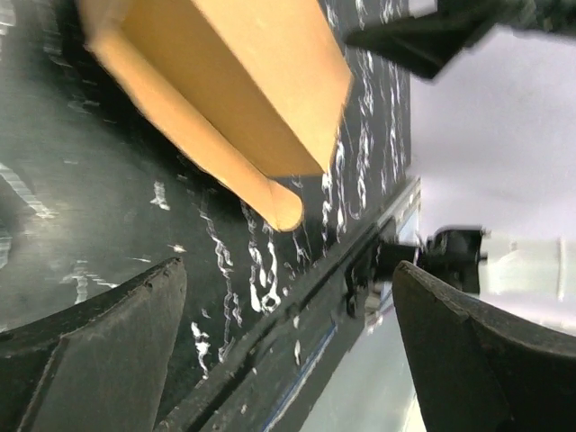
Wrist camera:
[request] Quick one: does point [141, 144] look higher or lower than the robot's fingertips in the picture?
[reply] higher
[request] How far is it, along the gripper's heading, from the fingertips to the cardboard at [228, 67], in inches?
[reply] 4.0
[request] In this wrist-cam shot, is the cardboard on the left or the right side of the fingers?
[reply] left
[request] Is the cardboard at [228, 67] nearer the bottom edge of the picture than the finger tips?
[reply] no
